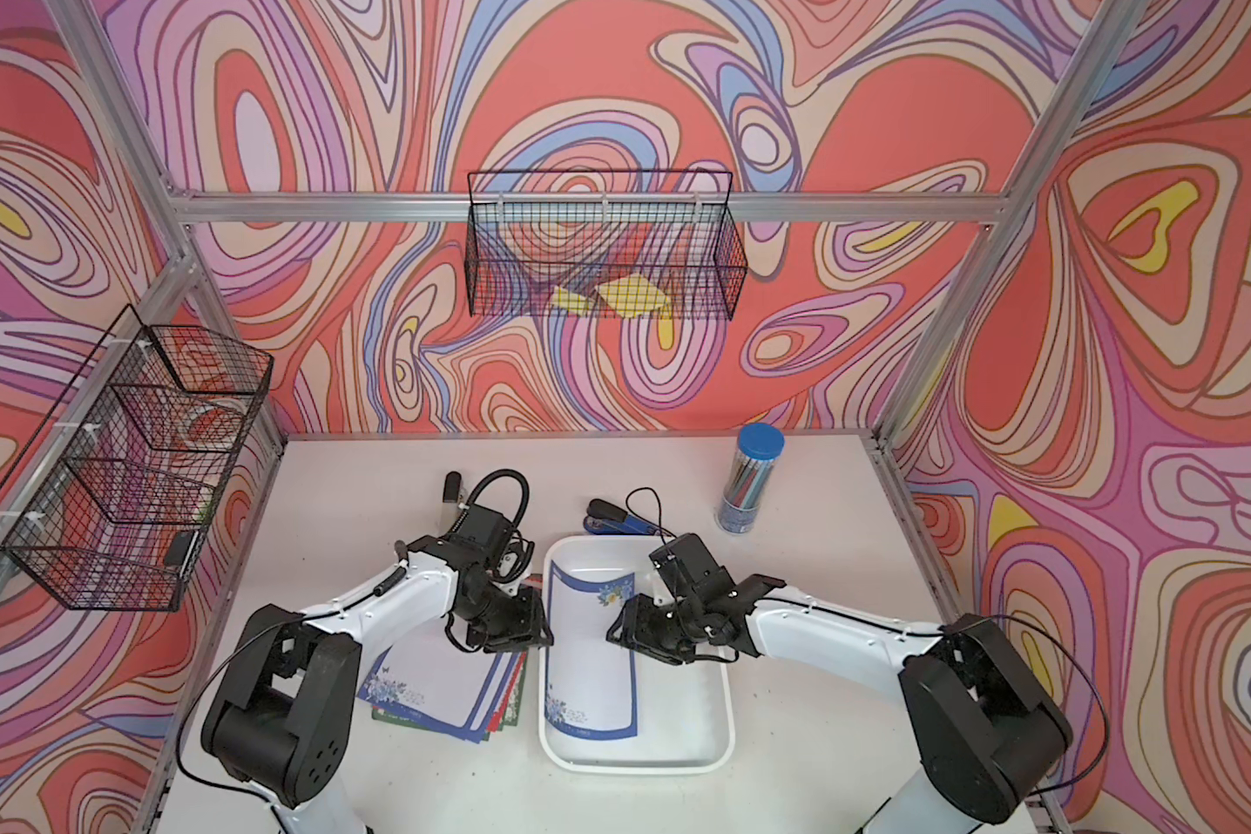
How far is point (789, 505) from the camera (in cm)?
112.5
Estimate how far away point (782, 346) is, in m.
1.13
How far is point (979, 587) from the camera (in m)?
1.01
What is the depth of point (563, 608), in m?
0.98
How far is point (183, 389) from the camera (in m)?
0.90
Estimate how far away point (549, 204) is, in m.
0.89
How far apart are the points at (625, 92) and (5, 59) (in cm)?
69.2
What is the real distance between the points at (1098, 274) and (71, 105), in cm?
124.5
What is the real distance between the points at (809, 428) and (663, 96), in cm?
69.6
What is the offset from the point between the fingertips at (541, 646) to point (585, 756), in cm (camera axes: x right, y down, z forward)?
6.1, 14.3, -2.4
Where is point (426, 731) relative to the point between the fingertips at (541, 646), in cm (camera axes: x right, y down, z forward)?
-15.6, 11.2, -1.8
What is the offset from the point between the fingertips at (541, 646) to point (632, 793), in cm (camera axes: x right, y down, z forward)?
11.8, 17.5, -6.5
